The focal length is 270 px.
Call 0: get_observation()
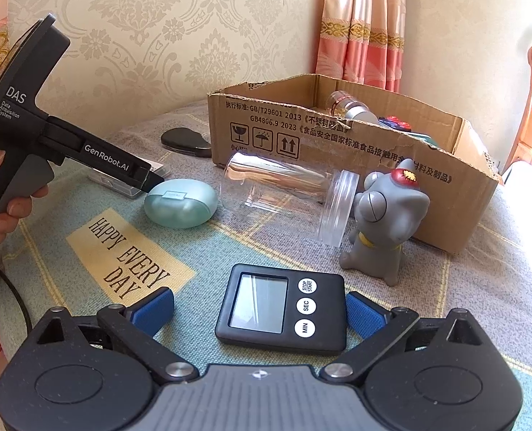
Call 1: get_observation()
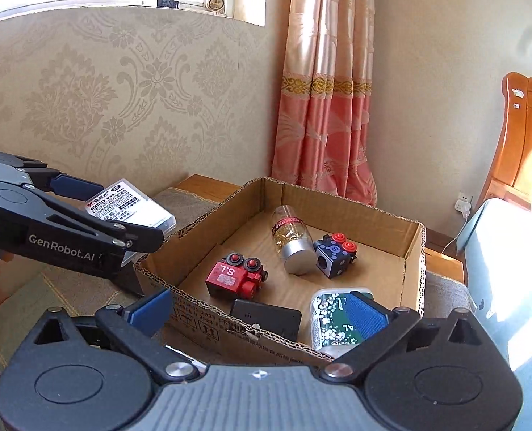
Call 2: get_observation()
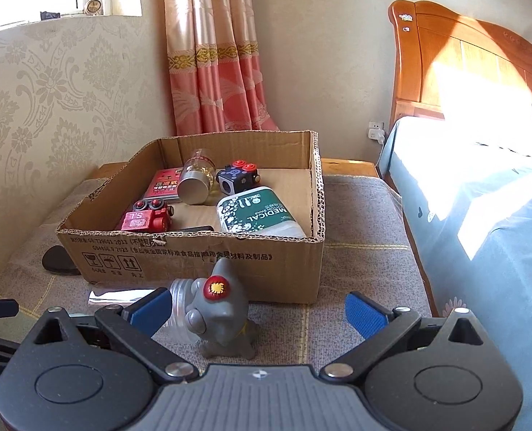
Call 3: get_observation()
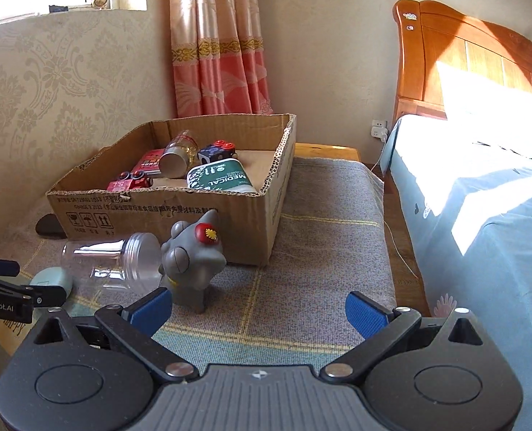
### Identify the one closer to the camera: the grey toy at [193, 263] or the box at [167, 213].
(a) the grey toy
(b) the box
(a)

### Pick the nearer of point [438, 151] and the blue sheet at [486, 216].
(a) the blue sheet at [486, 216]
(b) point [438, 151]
(a)

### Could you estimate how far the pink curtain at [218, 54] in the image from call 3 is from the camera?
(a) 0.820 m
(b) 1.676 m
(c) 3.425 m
(a)

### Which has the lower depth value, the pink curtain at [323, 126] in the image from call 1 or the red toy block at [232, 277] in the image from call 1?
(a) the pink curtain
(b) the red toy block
(b)

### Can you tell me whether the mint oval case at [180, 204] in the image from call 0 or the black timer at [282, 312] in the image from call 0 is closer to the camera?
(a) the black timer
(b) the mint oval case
(a)

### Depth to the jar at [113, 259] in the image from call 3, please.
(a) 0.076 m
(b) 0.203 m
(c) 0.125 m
(b)

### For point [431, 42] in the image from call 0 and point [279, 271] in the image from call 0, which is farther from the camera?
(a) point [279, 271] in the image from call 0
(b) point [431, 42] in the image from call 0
(b)

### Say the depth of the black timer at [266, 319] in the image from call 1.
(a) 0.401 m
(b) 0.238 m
(b)

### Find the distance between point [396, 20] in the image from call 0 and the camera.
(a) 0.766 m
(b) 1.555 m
(a)

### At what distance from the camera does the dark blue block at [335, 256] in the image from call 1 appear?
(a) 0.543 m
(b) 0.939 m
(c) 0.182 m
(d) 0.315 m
(d)

